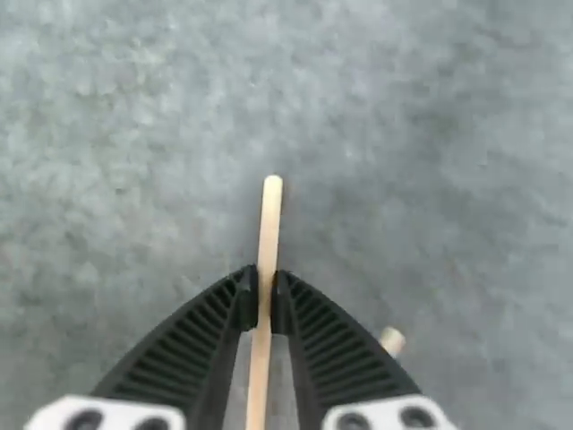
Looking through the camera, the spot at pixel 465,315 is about 5 inches away.
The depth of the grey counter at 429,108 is 5 inches.
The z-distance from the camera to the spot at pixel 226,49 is 5 inches.
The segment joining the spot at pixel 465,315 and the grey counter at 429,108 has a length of 3 inches.
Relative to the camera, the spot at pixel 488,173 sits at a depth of 5 inches.
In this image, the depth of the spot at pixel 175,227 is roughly 5 inches.
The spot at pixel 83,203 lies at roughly 5 inches from the camera.
